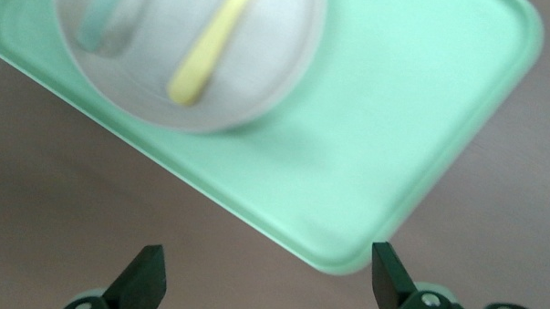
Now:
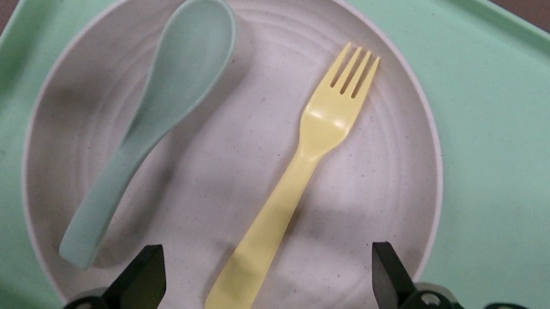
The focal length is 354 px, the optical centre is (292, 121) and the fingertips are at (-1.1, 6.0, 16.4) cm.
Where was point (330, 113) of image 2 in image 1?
out of view
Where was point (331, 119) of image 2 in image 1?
out of view
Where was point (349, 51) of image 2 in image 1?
out of view
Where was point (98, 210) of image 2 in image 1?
[101, 10]
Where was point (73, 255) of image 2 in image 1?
[86, 40]
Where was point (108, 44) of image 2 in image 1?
out of view
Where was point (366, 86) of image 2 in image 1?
out of view
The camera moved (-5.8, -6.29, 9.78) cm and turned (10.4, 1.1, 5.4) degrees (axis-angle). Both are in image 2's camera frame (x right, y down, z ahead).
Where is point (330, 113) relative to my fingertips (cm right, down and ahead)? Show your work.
Match in image 1: out of view, so can't triangulate
Estimated depth ≈ 18.0 cm
Right of the camera = (x − centre x) × depth / focal length = (330 − 292) × 18.0 / 354 = 1.9 cm
Down from the camera = (y − centre y) × depth / focal length = (113 − 121) × 18.0 / 354 = -0.4 cm
Offset = (right, down, depth) − fingertips = (1.9, -0.4, 18.0) − (-1.1, 6.0, 16.4) = (3.0, -6.4, 1.6) cm
Between the fingers? no
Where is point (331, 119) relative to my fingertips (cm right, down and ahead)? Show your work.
Match in image 1: out of view, so can't triangulate
Estimated depth ≈ 18.1 cm
Right of the camera = (x − centre x) × depth / focal length = (331 − 292) × 18.1 / 354 = 2.0 cm
Down from the camera = (y − centre y) × depth / focal length = (119 − 121) × 18.1 / 354 = -0.1 cm
Offset = (right, down, depth) − fingertips = (2.0, -0.1, 18.1) − (-1.1, 6.0, 16.4) = (3.1, -6.1, 1.7) cm
Between the fingers? no
